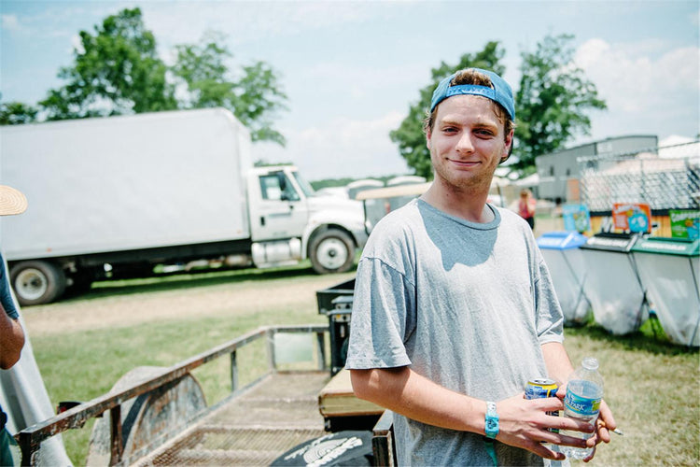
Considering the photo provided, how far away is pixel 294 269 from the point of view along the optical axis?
13.9 metres

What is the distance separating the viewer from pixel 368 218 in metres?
10.1

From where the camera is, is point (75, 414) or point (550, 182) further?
point (550, 182)

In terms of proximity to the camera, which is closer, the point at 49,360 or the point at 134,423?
the point at 134,423

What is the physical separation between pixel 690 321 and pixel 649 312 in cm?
70

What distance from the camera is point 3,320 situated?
2.01m

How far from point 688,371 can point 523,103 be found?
54849 millimetres

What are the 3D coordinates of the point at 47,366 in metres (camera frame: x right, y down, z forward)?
(-4.04, 1.77, 6.07)

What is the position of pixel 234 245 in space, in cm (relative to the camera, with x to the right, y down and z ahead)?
(-319, 32, 1263)

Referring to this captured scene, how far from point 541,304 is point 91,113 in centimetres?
3987

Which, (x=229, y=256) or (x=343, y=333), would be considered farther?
(x=229, y=256)

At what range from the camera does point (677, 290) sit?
15.4ft

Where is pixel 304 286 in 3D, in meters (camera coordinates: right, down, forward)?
(-1.04, 1.21, 10.49)

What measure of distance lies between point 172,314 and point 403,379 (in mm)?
8606

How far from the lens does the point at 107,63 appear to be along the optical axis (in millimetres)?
32844

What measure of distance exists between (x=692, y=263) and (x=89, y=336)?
8.52 meters

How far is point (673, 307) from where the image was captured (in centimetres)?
479

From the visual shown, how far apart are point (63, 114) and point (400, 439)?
4089 cm

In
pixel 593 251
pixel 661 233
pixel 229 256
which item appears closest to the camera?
pixel 593 251

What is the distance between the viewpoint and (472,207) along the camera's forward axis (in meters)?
1.40

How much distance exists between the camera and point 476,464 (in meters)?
1.25

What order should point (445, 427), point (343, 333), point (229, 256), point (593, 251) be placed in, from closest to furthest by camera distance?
point (445, 427) → point (343, 333) → point (593, 251) → point (229, 256)

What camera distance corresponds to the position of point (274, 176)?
1229 cm
